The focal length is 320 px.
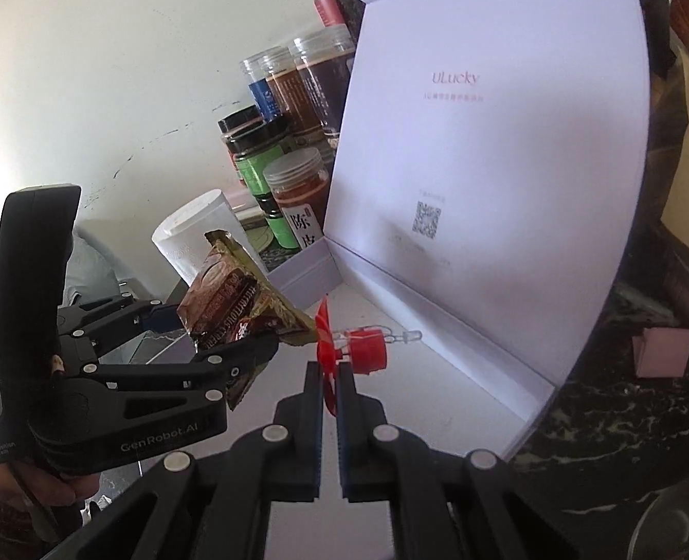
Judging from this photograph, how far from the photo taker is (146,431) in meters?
0.088

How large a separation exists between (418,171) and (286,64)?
0.214 meters

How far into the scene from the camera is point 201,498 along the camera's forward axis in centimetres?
5.9

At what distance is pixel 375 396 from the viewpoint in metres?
0.212

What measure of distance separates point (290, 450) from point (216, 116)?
49.0 centimetres

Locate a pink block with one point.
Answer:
(663, 351)

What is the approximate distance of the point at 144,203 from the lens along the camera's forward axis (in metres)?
0.559

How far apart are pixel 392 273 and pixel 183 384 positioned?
0.487 feet

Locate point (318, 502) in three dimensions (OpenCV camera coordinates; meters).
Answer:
(-0.014, 0.141, 0.165)

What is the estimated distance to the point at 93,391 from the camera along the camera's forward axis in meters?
0.088

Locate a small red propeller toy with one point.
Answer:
(326, 338)

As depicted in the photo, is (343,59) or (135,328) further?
(343,59)

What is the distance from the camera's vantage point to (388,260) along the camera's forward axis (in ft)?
0.708

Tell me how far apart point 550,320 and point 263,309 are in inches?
5.81

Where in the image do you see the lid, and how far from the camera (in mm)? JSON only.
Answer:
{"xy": [483, 163], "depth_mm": 148}

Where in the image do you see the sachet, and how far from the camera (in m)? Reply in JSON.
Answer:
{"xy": [231, 292], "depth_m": 0.175}

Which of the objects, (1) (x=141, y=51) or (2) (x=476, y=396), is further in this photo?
(1) (x=141, y=51)

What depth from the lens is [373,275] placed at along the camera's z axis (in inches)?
9.40

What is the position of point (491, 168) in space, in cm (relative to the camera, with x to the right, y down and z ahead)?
(7.6, -5.7, 14.4)

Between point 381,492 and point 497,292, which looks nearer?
point 381,492

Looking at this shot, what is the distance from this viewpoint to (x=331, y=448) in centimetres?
19.0
